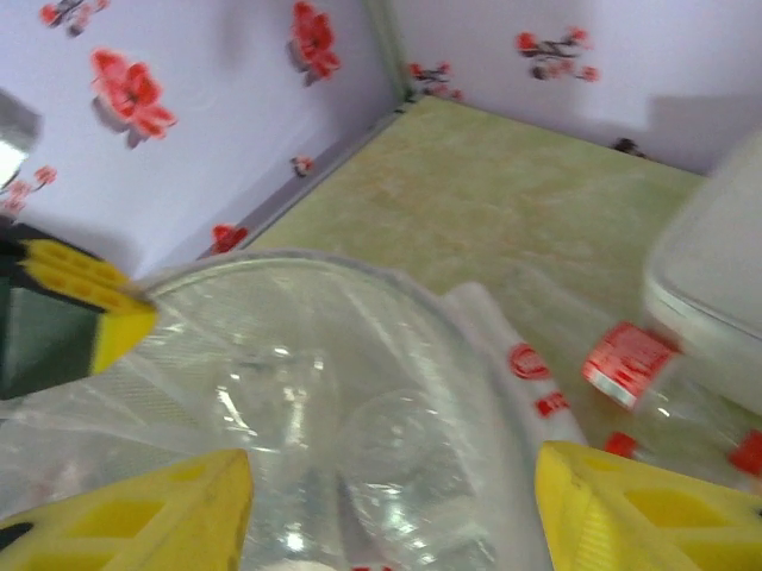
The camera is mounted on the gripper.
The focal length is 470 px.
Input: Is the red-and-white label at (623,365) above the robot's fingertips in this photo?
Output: yes
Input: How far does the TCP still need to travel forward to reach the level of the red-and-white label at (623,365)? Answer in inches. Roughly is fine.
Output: 9 inches
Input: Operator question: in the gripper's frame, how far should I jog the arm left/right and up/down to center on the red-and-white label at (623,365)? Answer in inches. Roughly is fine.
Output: right by 7 inches and down by 5 inches
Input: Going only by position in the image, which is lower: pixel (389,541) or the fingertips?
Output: pixel (389,541)
